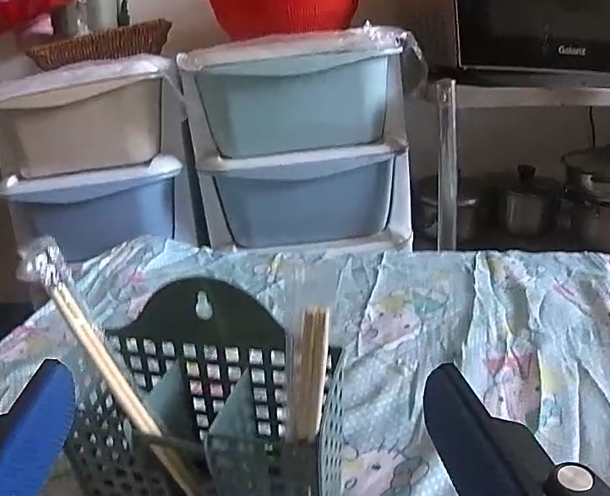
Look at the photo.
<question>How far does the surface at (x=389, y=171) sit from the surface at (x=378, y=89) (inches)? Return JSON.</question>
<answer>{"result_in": 5.4}</answer>
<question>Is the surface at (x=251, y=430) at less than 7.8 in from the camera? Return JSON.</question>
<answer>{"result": false}</answer>
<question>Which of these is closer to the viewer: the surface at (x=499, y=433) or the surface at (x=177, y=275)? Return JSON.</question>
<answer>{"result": "surface at (x=499, y=433)"}</answer>
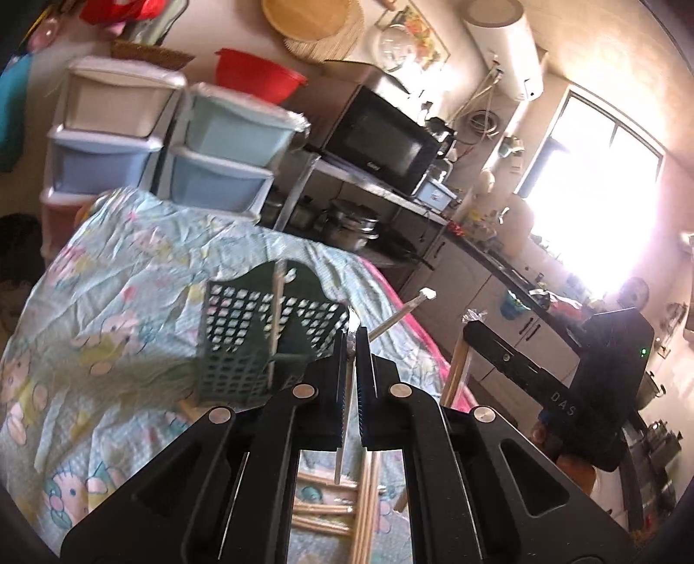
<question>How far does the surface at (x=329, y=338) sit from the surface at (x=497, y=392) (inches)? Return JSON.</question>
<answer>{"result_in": 65.2}</answer>
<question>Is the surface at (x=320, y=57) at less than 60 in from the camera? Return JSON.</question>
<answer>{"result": true}</answer>
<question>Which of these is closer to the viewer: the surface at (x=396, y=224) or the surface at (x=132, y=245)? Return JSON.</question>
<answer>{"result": "surface at (x=132, y=245)"}</answer>
